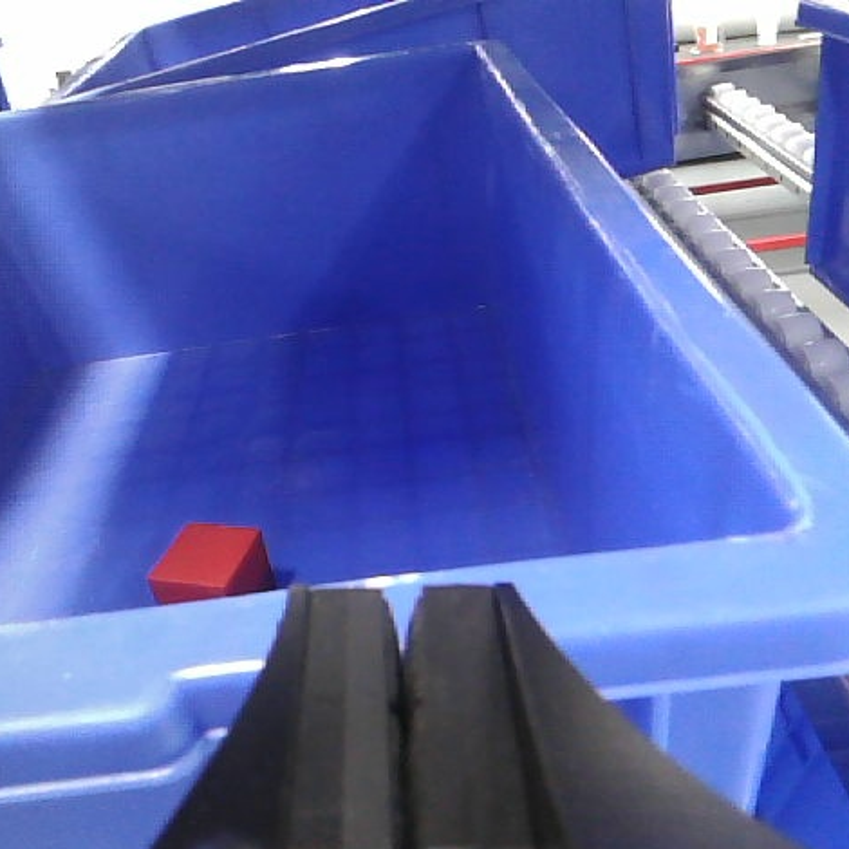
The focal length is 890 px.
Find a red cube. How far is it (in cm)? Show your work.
Pixel: (212, 560)
Endpoints: (156, 566), (265, 553)
Size in the image = sqrt((265 - 156)**2 + (566 - 553)**2) = 110 px
Physical size ~ 4.4 cm
Distance from the camera = focal length * physical size / size in the image = 890 * 4.4 / 110 = 35.6 cm
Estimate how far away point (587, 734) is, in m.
0.08
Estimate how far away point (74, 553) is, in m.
0.44
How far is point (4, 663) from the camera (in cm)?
14.8
